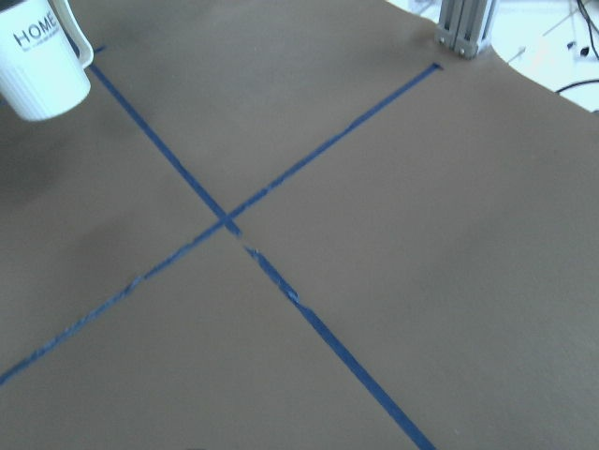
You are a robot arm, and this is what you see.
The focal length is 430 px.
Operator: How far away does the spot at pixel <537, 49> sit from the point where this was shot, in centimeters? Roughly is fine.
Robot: 70
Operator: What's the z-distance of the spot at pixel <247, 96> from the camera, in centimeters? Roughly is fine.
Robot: 58
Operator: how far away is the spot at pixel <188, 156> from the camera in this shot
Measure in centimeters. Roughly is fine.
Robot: 53
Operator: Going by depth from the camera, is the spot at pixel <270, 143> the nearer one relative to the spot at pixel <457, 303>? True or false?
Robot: False
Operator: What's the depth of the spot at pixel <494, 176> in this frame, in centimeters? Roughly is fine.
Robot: 47
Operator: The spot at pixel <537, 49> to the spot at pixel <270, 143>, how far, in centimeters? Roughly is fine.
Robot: 49
